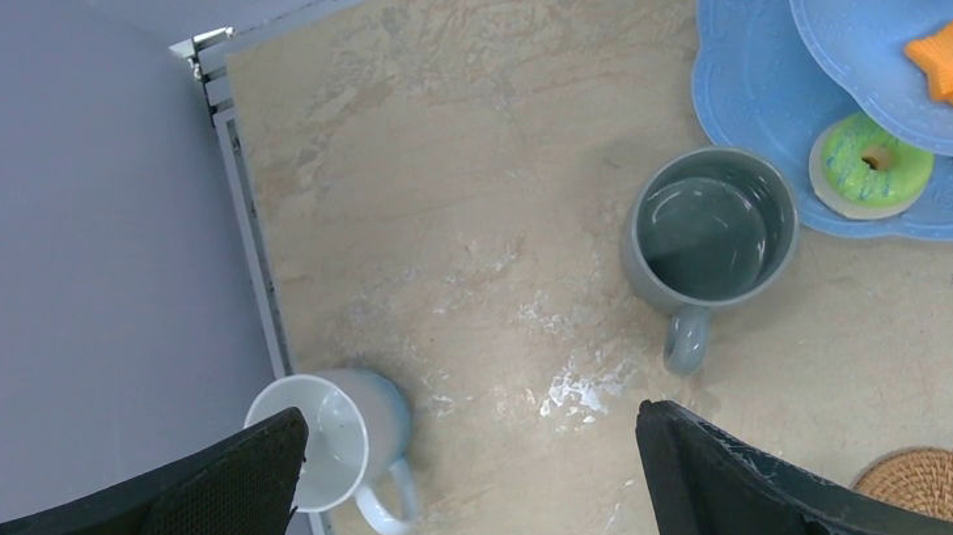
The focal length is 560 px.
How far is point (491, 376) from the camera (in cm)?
42.1
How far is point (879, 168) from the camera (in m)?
0.34
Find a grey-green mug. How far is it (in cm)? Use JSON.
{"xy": [711, 228], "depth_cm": 38.8}
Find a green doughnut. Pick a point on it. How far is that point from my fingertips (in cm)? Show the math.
Where the fingertips would meet: pixel (479, 414), depth ~ 14.8 cm
Green doughnut: pixel (877, 169), depth ~ 34.2 cm
Forward = object depth - fingertip depth = 34.2 - 14.8 = 19.4 cm
Right of the fingertips ~ 23.4 cm
Down from the fingertips ~ -11.7 cm
Straight-line distance = sqrt(forward**2 + right**2 + down**2) = sqrt(19.4**2 + 23.4**2 + (-11.7)**2) = 32.6 cm
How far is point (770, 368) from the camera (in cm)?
38.4
